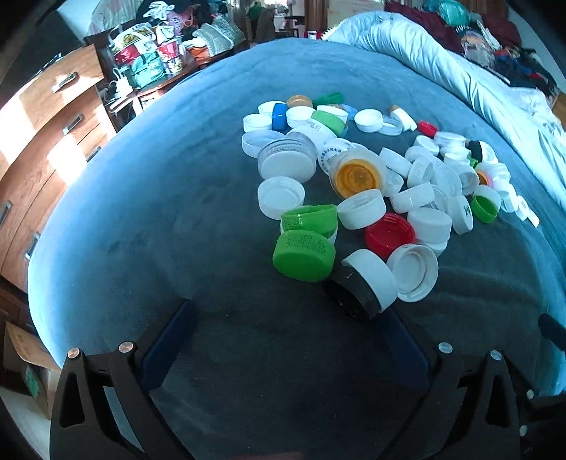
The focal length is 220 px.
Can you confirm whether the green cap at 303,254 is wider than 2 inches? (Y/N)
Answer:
N.
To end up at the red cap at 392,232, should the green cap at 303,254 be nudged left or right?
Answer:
right
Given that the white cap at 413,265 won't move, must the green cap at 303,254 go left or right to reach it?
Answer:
right
